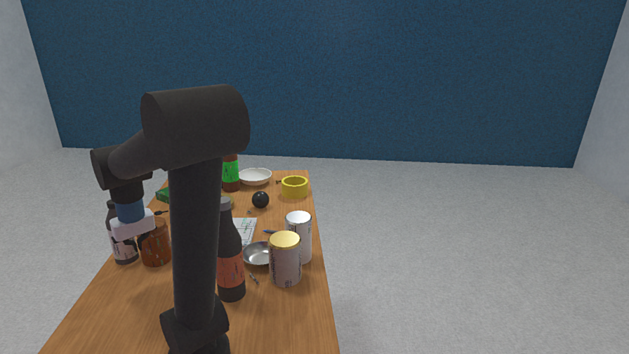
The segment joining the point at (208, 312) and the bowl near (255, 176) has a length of 85 centimeters.
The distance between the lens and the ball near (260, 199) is 111 centimeters.
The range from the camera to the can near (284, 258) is 76 centimeters.
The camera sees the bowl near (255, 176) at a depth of 136 centimeters.
